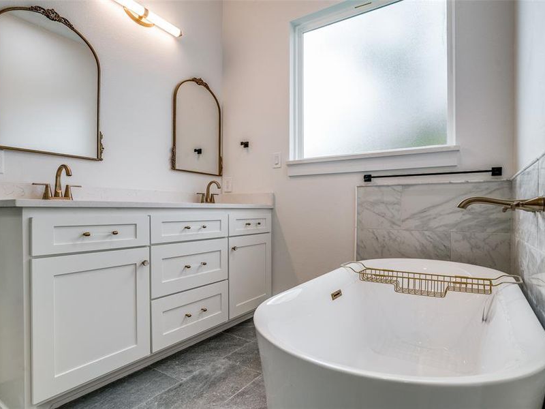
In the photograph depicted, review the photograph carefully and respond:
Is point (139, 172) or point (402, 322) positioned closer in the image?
point (402, 322)

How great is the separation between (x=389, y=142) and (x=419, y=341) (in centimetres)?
121

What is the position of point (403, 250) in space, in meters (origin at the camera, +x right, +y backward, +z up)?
(0.79, -1.88, -0.28)

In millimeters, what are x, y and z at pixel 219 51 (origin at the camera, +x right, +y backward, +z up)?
(-444, -2652, 1289)

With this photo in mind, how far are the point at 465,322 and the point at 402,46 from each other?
5.45ft

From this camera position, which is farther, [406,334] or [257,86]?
[257,86]

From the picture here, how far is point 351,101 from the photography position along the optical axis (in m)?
2.20

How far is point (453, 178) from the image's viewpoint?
5.78 ft

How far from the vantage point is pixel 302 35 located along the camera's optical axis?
2.40 metres

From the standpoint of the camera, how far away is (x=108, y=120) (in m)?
1.86

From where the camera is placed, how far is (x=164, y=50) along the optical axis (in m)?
2.18

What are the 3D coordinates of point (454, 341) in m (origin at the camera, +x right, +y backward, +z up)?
(0.78, -1.34, -0.59)

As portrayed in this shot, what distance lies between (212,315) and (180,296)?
0.96 ft

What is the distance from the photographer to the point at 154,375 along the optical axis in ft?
4.93

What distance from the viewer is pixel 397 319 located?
1460 millimetres

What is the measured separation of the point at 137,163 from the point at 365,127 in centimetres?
153

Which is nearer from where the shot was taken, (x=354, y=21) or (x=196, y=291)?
(x=196, y=291)

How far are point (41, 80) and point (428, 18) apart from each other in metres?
2.19

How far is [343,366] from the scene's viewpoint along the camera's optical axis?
0.56m

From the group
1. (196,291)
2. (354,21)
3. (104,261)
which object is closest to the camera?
(104,261)

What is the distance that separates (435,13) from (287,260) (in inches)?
73.2

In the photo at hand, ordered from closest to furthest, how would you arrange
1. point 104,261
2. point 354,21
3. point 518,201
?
1. point 518,201
2. point 104,261
3. point 354,21

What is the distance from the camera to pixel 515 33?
159cm
